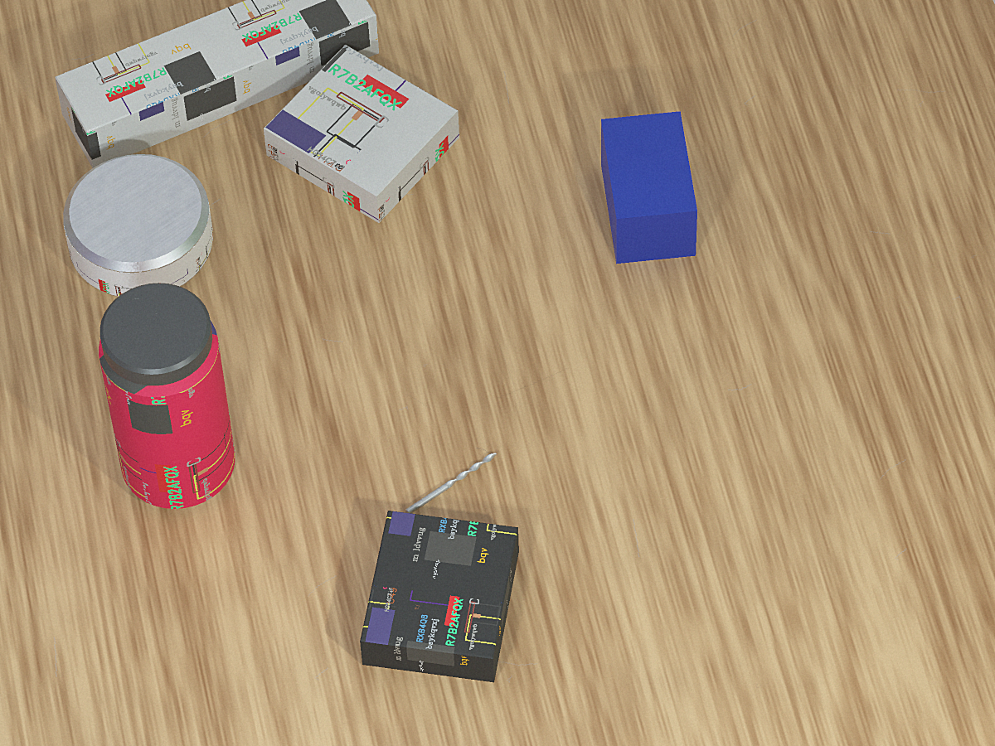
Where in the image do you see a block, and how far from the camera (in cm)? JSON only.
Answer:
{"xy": [648, 187], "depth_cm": 219.1}

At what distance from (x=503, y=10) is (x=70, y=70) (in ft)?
0.88

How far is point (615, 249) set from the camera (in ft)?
7.25

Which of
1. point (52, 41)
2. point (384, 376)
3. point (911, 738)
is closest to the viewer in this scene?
point (911, 738)

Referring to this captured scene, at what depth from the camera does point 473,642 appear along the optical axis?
6.708 ft

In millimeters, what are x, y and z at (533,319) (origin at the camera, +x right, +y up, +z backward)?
(21, 31, -2195)

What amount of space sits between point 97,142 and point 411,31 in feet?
0.69

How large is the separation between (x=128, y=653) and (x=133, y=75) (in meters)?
0.37

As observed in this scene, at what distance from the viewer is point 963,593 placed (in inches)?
82.16

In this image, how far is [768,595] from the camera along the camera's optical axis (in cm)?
208.9

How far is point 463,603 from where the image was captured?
6.754 feet

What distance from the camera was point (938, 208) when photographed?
223.3cm

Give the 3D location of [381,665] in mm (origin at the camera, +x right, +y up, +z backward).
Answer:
(-63, -159, -2066)

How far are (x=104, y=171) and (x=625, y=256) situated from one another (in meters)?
0.31

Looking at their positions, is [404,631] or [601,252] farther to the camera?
[601,252]

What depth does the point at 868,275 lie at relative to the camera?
2.21m

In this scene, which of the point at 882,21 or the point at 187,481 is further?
the point at 882,21

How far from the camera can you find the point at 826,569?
2.10 metres
